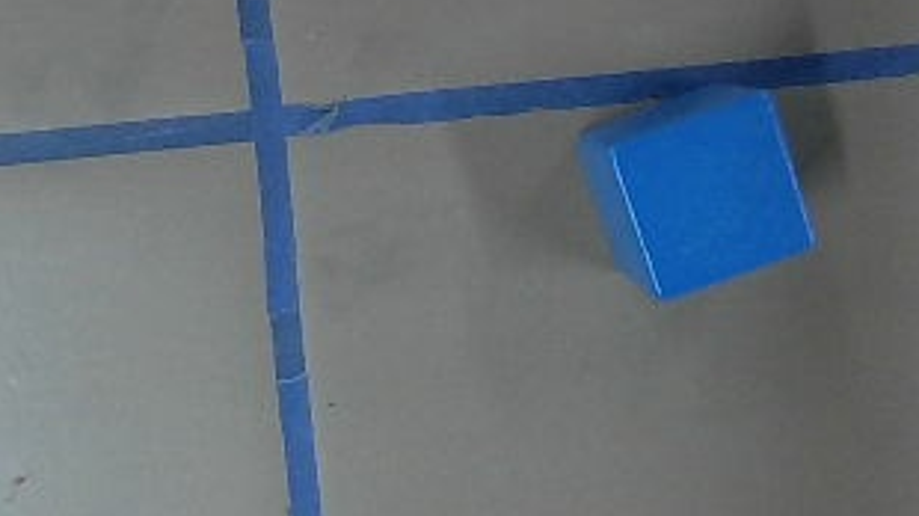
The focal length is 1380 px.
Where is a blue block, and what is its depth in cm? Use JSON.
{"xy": [695, 173], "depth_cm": 39.4}
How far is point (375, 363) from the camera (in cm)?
45.3
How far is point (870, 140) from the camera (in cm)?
44.4
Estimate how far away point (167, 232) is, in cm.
44.3
